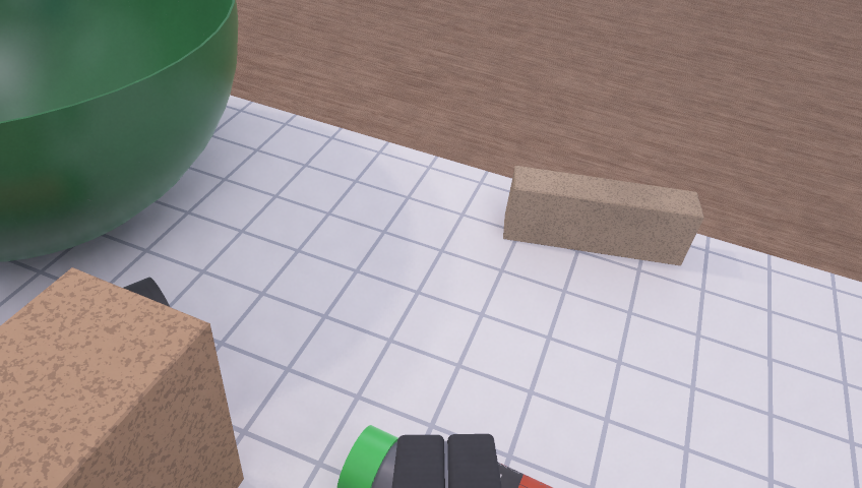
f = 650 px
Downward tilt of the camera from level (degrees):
42
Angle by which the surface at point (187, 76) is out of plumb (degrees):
2
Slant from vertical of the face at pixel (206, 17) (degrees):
16
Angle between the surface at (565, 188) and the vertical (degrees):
90
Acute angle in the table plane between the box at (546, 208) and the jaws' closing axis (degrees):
8
